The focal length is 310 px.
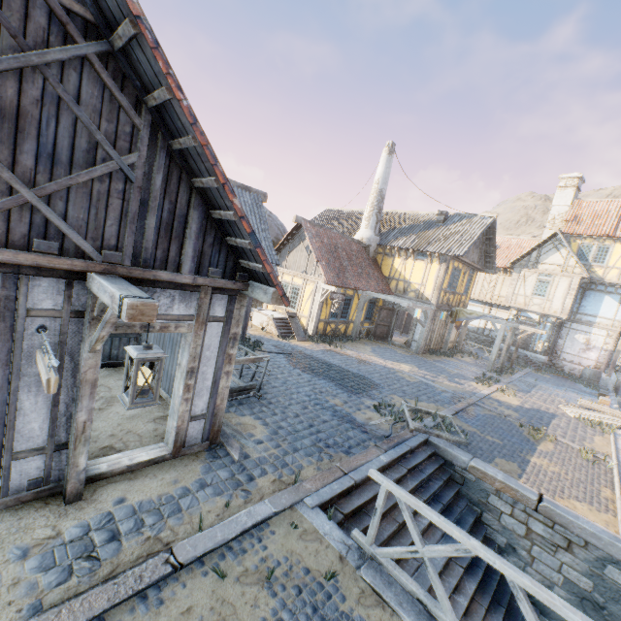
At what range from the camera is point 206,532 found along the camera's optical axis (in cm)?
395

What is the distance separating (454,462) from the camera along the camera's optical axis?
24.9 feet

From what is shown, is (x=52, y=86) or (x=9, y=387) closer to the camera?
(x=52, y=86)

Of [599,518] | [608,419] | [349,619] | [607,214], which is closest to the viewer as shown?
[349,619]

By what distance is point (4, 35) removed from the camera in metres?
2.65

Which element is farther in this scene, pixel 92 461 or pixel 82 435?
pixel 92 461

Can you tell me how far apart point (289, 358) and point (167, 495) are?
24.9ft

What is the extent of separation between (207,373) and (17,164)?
3526mm

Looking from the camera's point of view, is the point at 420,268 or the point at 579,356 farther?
the point at 579,356

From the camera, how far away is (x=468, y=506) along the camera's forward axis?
737 cm

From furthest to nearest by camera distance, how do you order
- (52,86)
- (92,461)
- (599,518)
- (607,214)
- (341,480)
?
(607,214) > (599,518) > (341,480) > (92,461) > (52,86)

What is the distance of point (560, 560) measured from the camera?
6.21 meters

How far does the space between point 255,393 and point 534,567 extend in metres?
7.04

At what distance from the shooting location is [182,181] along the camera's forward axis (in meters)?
3.96

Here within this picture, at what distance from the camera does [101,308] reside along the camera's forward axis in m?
3.54

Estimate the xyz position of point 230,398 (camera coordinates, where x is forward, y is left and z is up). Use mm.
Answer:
(7461, 1924, -2110)

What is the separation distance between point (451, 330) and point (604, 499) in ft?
43.6

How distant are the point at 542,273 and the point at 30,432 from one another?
28488mm

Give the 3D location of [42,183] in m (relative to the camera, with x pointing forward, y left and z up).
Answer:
(3.05, 2.64, 1.25)

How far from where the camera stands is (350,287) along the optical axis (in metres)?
16.2

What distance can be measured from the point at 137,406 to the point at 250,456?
131 inches

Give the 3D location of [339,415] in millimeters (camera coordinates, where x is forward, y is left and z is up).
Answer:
(8109, -748, -2750)

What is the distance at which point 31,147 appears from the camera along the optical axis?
9.64 feet
